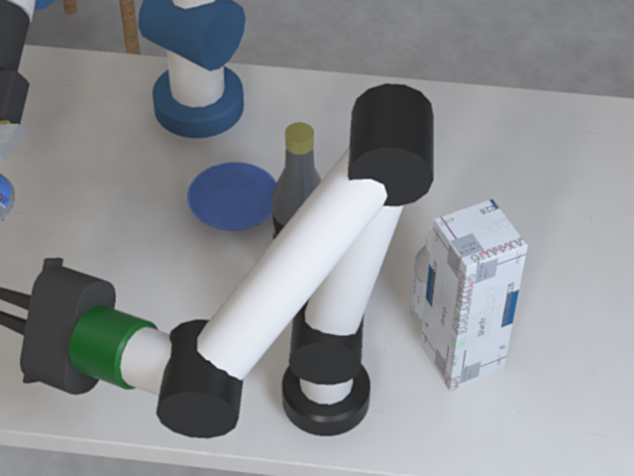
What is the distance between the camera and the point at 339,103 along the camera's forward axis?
5.677 feet

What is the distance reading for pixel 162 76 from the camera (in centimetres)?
171.0

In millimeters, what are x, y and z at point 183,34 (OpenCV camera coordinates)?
(-157, -240, 1570)

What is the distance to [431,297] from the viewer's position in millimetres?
1392

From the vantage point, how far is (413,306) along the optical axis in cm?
148.1

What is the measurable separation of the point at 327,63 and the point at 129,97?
1201 mm

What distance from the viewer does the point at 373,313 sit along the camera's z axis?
1.503 metres

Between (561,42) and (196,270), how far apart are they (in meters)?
1.624

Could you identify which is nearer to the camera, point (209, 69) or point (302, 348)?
point (302, 348)

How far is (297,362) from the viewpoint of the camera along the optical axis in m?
1.308

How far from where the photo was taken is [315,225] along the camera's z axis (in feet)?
3.664

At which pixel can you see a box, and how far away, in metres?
[472, 293], 1.313 metres

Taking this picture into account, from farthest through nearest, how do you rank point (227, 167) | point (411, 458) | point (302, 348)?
point (227, 167)
point (411, 458)
point (302, 348)

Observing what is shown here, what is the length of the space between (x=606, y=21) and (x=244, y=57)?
819 mm

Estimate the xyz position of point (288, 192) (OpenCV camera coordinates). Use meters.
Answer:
(-0.030, -0.048, 1.405)

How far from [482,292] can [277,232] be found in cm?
25.4

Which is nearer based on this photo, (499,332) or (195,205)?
(499,332)

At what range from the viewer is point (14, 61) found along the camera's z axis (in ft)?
4.645
